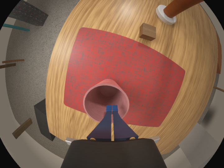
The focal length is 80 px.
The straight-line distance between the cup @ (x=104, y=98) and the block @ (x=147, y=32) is 228 millimetres.
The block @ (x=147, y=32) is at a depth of 164 millimetres.
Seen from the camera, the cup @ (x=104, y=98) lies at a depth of 219 millimetres.
